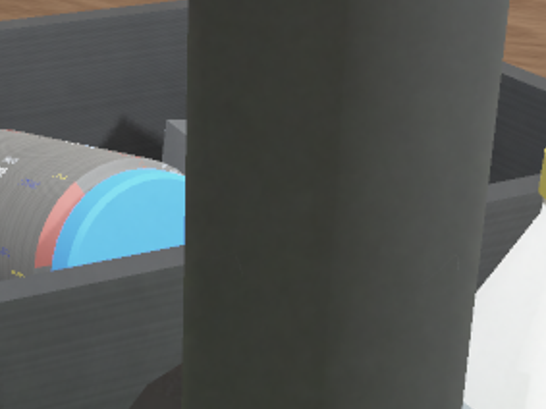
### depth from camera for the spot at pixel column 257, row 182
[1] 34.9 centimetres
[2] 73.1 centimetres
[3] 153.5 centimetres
[1]

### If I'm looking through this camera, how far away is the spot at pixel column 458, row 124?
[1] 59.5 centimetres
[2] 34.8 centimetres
[2]

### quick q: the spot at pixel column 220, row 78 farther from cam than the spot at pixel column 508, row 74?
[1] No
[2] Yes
[1]

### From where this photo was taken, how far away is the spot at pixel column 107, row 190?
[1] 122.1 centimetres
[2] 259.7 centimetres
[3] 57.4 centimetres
[3]

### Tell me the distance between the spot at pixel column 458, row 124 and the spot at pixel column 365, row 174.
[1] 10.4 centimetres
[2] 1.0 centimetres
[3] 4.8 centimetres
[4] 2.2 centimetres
[4]

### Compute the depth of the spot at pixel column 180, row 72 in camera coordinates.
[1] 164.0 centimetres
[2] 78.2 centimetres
[2]

